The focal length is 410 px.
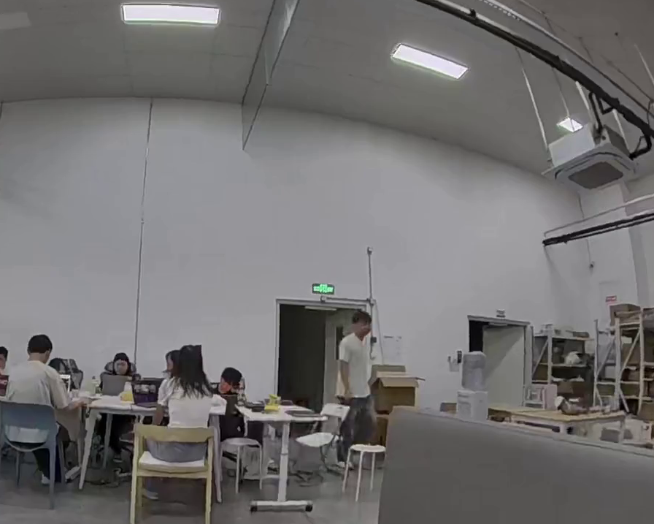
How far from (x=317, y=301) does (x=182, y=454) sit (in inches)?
167.48

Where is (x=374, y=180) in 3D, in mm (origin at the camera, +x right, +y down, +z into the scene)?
(893, -1456, 7620)

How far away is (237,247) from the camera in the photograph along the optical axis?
6296 millimetres

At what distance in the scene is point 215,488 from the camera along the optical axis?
3.052 metres

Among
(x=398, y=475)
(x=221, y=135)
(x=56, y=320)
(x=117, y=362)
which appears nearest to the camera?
(x=398, y=475)

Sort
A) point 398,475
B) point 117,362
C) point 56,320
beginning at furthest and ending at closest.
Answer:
point 56,320
point 117,362
point 398,475

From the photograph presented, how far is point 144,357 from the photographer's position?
5.327 m

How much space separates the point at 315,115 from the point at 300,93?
0.624 metres

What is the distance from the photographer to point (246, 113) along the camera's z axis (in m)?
6.658

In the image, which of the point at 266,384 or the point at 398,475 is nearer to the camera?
the point at 398,475

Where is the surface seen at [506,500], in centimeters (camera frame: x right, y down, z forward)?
(41.6, 45.4, 75.3)

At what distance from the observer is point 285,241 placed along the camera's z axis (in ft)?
21.770

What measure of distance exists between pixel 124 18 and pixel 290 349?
5.659 m

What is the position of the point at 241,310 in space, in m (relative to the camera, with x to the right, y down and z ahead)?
(-1.254, 0.710, 6.077)

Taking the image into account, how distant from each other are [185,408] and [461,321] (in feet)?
20.494

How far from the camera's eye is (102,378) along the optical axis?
12.123 ft

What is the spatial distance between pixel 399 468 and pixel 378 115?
24.223 ft

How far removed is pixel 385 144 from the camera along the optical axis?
795.3cm

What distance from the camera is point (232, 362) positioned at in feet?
19.114

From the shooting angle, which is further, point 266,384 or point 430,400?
point 430,400

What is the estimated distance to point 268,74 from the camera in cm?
516.5

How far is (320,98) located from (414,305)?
3.860 m

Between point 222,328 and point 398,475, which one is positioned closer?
point 398,475
